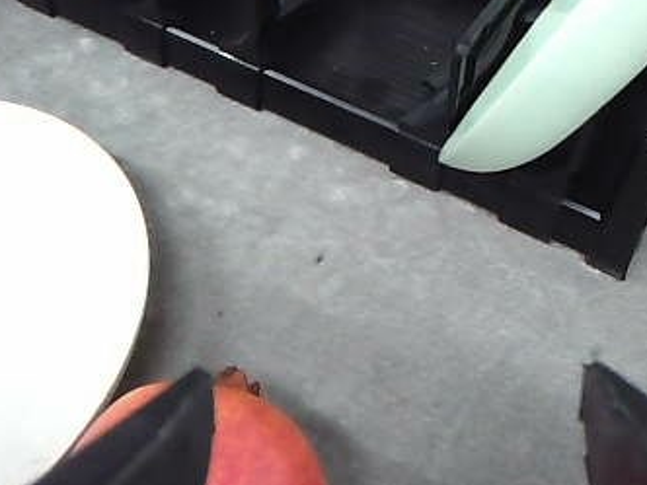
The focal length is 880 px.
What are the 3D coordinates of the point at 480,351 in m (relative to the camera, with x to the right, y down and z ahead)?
(0.057, 0.040, 0.321)

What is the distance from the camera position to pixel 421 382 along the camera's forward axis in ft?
1.037

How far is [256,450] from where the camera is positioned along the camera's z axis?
0.789ft

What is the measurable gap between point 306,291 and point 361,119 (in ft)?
0.251

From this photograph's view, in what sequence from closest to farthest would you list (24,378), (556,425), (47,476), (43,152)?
(47,476), (556,425), (24,378), (43,152)

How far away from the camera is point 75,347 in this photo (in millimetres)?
328

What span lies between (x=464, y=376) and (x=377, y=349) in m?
0.033

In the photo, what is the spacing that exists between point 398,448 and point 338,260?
0.080 m

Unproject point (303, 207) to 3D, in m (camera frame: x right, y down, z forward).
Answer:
(-0.008, -0.015, 0.364)

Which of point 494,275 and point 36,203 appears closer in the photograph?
point 494,275

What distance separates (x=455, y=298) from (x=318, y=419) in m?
0.069

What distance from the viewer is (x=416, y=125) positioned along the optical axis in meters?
0.358

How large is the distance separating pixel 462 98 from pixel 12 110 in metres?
0.186

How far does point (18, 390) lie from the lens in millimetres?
325

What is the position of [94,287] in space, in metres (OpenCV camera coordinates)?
(-0.086, 0.016, 0.343)

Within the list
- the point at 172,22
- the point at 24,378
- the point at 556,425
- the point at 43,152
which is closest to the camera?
the point at 556,425

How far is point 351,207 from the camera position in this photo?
36.2cm

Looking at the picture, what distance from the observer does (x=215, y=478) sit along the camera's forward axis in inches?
9.17

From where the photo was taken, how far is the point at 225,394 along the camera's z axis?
255 mm

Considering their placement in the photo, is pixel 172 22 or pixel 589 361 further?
pixel 172 22

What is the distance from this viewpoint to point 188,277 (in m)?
0.351
